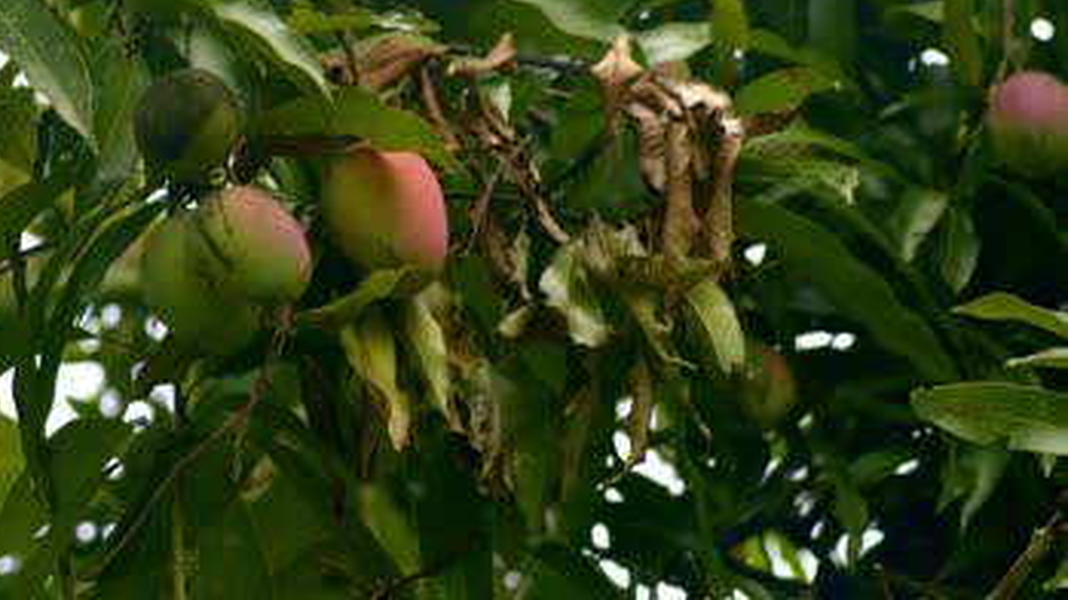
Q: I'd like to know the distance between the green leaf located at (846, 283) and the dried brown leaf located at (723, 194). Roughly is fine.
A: 0.2 m
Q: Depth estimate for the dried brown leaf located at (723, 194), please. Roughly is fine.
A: 2.2 m
